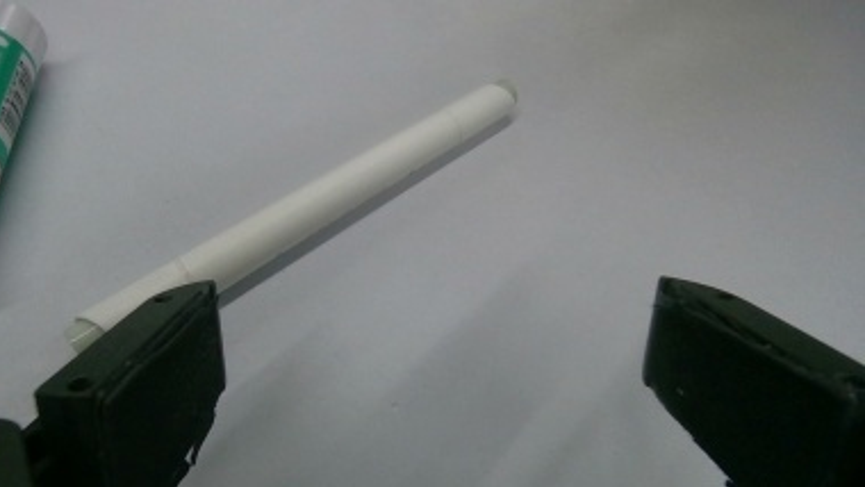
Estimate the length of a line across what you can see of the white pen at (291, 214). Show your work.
True size ≈ 1.2 cm
Edges: (282, 198), (305, 238)
Size in pixels = √((305 - 282)² + (238 - 198)²) = 46 px
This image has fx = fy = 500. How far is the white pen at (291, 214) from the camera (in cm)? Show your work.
Distance = focal length × true size / size in pixels = 500 × 1.2 / 46 = 13.0 cm
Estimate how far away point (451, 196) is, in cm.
15.1
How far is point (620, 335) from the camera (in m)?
0.131
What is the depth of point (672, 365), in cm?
8.1
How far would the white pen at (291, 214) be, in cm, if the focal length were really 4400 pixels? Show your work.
Distance = focal length × true size / size in pixels = 4400 × 1.2 / 46 = 114.8 cm
